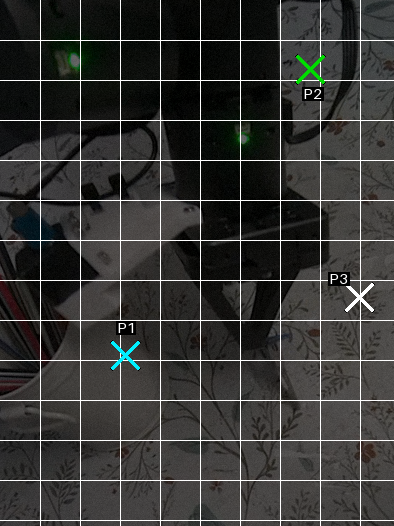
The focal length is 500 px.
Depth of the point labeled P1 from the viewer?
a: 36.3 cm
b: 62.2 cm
a

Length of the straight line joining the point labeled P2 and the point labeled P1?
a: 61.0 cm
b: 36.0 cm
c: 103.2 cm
b

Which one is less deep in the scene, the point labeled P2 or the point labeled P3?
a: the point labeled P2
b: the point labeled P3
b

